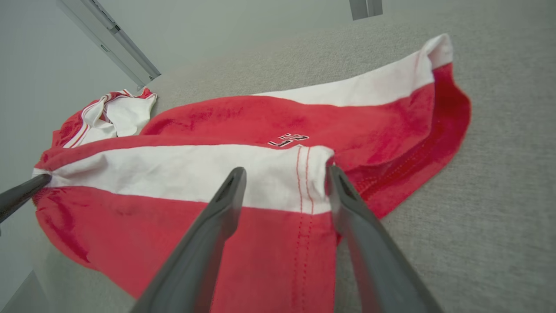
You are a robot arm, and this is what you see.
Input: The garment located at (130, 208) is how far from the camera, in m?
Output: 0.171 m
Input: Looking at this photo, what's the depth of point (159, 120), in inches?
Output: 9.1 in
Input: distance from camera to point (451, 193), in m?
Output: 0.113 m
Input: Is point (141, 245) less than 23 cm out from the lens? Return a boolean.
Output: True
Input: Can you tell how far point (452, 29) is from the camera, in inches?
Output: 7.5 in
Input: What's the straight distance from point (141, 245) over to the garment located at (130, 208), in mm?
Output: 33 mm
